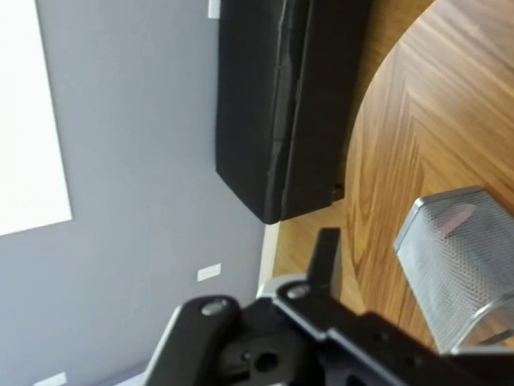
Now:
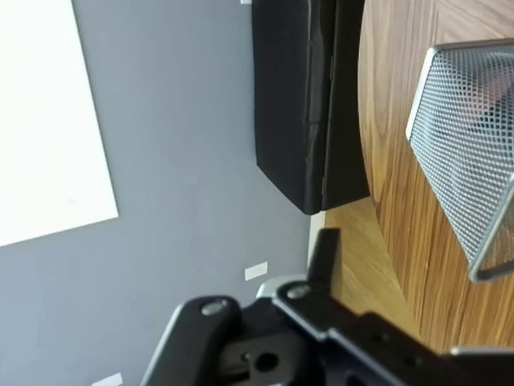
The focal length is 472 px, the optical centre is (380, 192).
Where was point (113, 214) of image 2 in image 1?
[67, 216]
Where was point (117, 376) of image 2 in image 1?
[61, 376]
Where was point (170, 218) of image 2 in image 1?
[125, 221]
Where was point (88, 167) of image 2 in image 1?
[43, 171]
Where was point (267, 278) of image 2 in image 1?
[219, 281]
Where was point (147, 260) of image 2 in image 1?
[98, 263]
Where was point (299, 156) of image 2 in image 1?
[261, 170]
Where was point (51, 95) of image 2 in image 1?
[8, 99]
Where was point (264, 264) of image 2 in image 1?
[217, 266]
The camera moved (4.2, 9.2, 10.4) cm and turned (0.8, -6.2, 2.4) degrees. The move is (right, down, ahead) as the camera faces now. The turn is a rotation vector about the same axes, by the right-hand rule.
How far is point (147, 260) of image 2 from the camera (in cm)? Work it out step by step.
In image 1: (98, 263)
Lens distortion: small
Without the rotation = (98, 263) rotated by (-0.8, 6.2, -2.4) degrees = (166, 276)
Parallax in x = 166 - 147 = 19 px
Pixels from centre = 166 - 380 = -214 px
Depth = (focal length * move right - pixels from centre * move ahead) / parallax = (472 * 4.2 - (-214) * 10.4) / 19 = (1982.4 - (-2225.6)) / 19 = 4208 / 19 = 221.5 cm
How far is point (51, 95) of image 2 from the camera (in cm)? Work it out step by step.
In image 1: (8, 99)
Lens distortion: small
Without the rotation = (8, 99) rotated by (-0.8, 6.2, -2.4) degrees = (82, 126)
Parallax in x = 82 - 51 = 31 px
Pixels from centre = 82 - 380 = -298 px
Depth = (focal length * move right - pixels from centre * move ahead) / parallax = (472 * 4.2 - (-298) * 10.4) / 31 = (1982.4 - (-3099.2)) / 31 = 5081.6 / 31 = 163.9 cm
